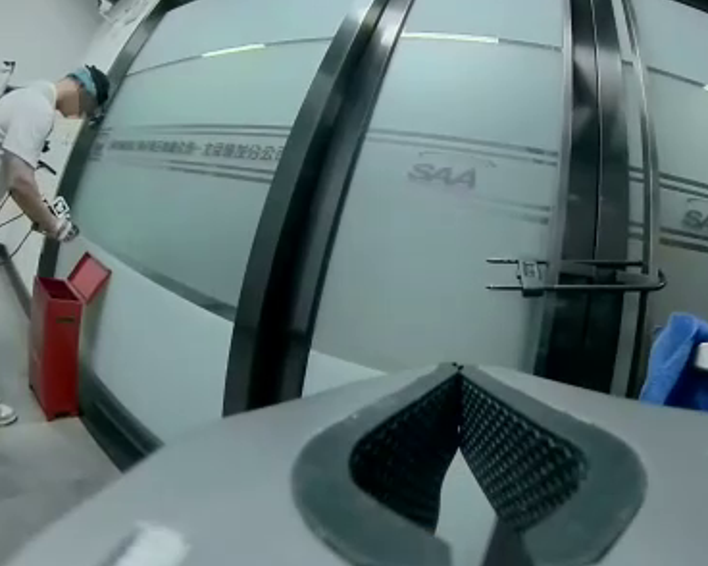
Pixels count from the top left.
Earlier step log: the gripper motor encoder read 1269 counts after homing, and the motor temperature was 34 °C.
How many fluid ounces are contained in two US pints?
Two US pints contain 32 US fluid ounces.
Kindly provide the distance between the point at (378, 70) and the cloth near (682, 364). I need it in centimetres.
108.3 centimeters
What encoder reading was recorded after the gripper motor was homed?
The encoder reading recorded after homing was 1269 counts.
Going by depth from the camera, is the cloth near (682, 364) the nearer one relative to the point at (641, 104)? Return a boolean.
true
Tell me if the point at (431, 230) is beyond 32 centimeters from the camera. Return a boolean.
true
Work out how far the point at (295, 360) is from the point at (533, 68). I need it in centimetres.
116.8 centimeters
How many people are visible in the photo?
One person
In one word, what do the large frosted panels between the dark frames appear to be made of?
Glass
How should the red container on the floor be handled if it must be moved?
Close its lid first, then keep it upright and hold it firmly by its sides while moving it.
